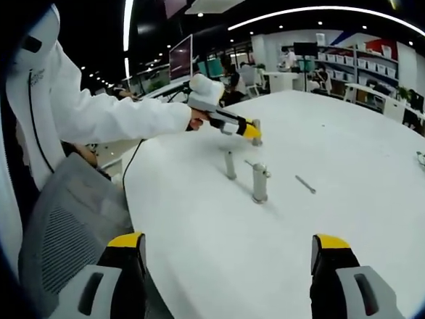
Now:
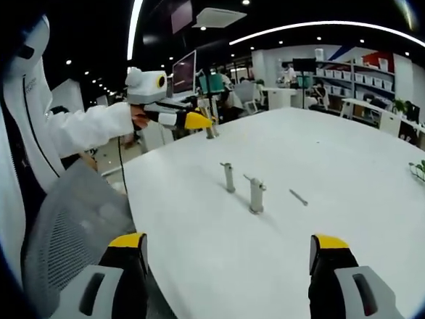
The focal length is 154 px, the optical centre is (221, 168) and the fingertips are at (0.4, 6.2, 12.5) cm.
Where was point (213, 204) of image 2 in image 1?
[213, 192]
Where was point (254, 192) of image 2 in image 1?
[257, 179]
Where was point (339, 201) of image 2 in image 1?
[347, 189]
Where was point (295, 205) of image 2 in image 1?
[302, 193]
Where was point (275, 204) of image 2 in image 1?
[280, 192]
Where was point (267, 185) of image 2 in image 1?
[271, 172]
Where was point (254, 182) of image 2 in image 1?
[257, 168]
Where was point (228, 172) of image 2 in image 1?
[228, 157]
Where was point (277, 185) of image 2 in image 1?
[282, 170]
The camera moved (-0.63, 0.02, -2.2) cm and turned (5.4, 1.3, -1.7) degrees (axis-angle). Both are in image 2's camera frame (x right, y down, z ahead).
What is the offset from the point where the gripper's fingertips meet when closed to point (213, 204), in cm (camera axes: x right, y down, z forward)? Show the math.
In image 1: (213, 192)
Lens distortion: small
Without the rotation = (213, 192) rotated by (-5.4, -1.3, 1.7) degrees = (208, 207)
Parallax in x = 208 - 213 = -5 px, too small to triangulate
Depth: about 29.1 cm
Right of the camera = (x - centre x) * depth / focal length = (213 - 221) * 29.1 / 154 = -1.5 cm
Down from the camera = (y - centre y) * depth / focal length = (204 - 168) * 29.1 / 154 = 6.8 cm
From the fingertips = (right, down, depth) - fingertips = (-1.5, 6.8, 29.1) - (0.4, 6.2, 12.5) = (-1.9, 0.6, 16.6) cm
Is that point where the fingertips would close? no
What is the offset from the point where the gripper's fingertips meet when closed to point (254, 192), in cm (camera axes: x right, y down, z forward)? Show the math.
In image 1: (257, 179)
Lens distortion: small
Without the rotation = (257, 179) rotated by (-5.4, -1.3, 1.7) degrees = (253, 195)
Parallax in y = 195 - 192 = 3 px, too small to triangulate
Depth: about 23.5 cm
Right of the camera: about 5.2 cm
Down from the camera: about 3.7 cm
From the fingertips = (right, down, depth) - fingertips = (5.2, 3.7, 23.5) - (0.4, 6.2, 12.5) = (4.8, -2.5, 11.0) cm
Is that point where the fingertips would close? no
